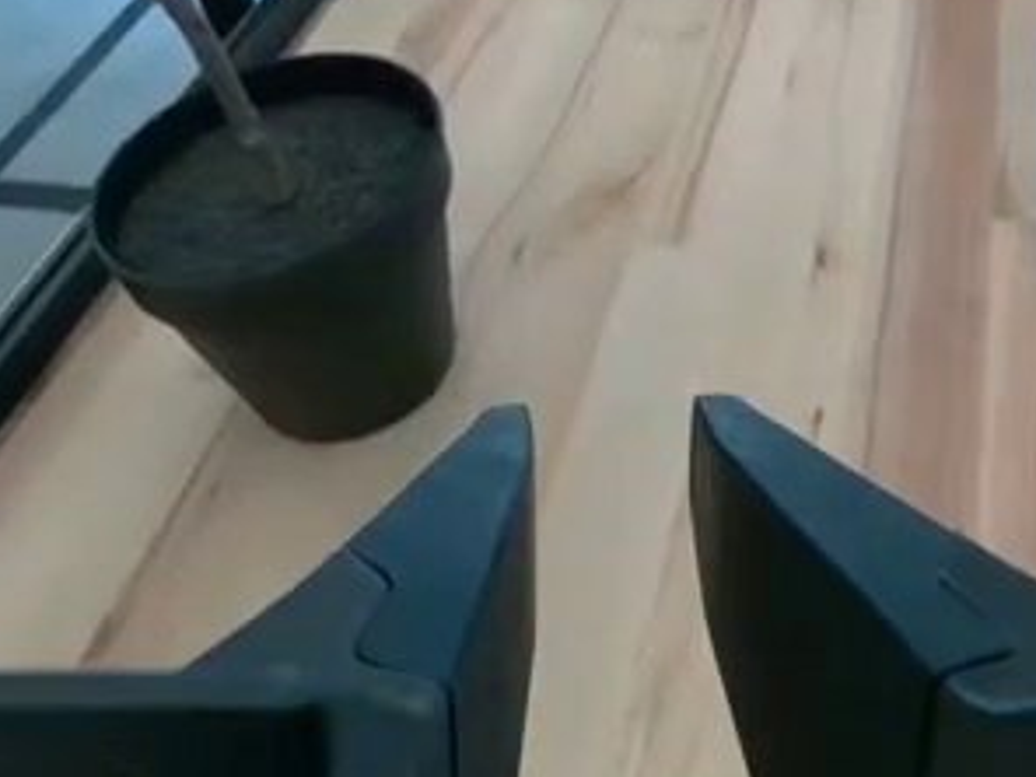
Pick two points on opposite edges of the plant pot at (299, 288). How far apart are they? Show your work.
True size ≈ 11.0 cm
Opposite edges: (103, 253), (446, 245)
Apparent size = √((446 − 103)² + (253 − 245)²) = 343 px
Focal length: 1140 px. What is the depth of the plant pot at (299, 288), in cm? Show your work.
Depth = focal length × true size / apparent size = 1140 × 11.0 / 343 = 36.6 cm
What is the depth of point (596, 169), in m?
0.497
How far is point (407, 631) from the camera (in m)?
0.063
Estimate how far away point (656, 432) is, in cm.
38.6
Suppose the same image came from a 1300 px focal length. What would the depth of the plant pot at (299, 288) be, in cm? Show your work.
Depth = focal length × true size / apparent size = 1300 × 11.0 / 343 = 41.7 cm
